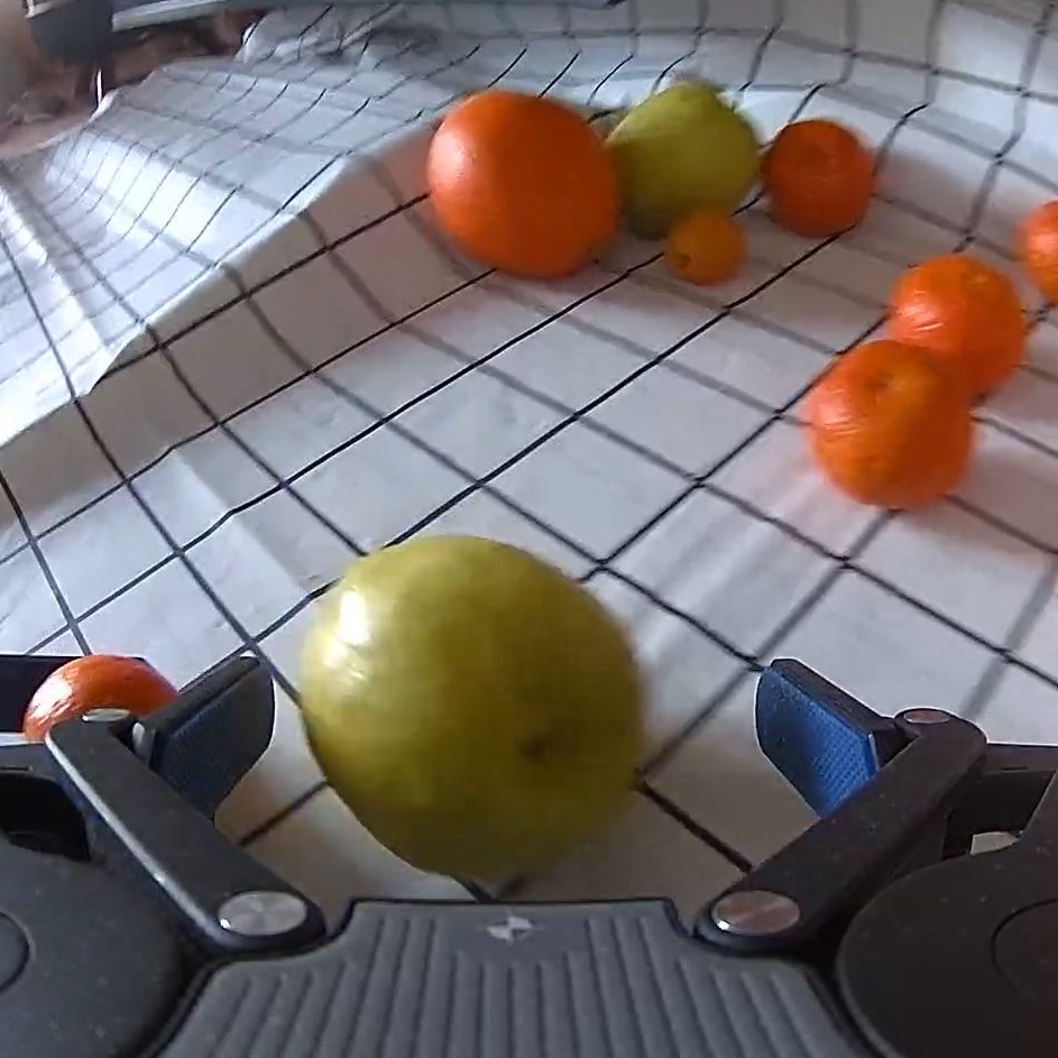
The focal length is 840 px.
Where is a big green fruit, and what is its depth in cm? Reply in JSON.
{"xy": [472, 706], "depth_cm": 12.2}
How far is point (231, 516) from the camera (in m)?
0.25
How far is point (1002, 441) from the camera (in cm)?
22.2
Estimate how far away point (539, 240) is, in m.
0.30
